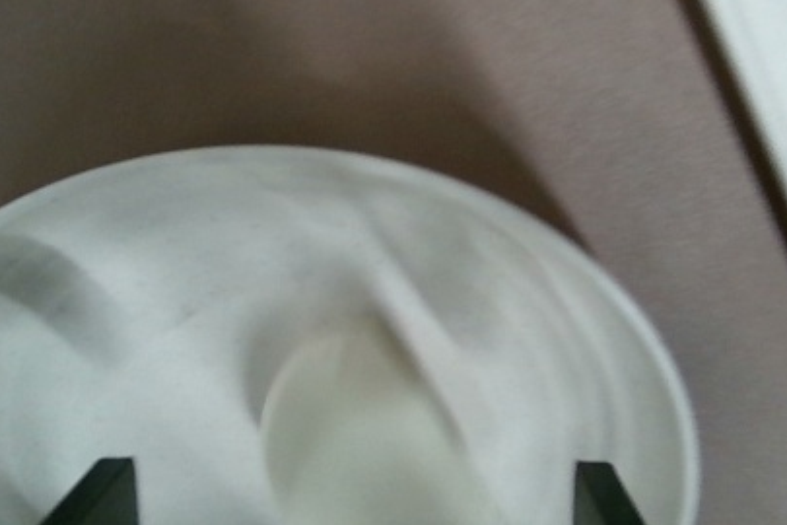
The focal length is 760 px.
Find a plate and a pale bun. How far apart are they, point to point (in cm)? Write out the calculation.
Plate: pixel (10, 333), depth ≈ 17.0 cm
Pale bun: pixel (368, 469), depth ≈ 17.2 cm
Offset in the image plane ≈ 8.7 cm
Depth offset = 17.2 − 17.0 = 0.2 cm
Distance = √(offset in the image plane² + depth offset²) = √(8.7² + 0.2²) = 8.7 cm
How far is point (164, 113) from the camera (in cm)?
16.0
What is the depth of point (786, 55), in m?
0.154
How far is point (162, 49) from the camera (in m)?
0.154
